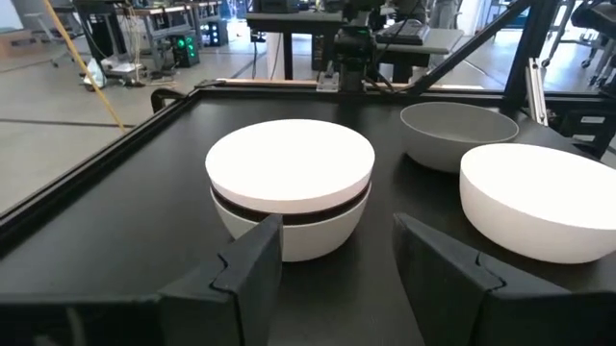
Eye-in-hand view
Along where the gripper points, the separation between its tips and the white bowl seen at (537,191) is 0.236m.
The horizontal offset in the image from the tool tip to the white bowl seen at (537,191) is 0.254m right.
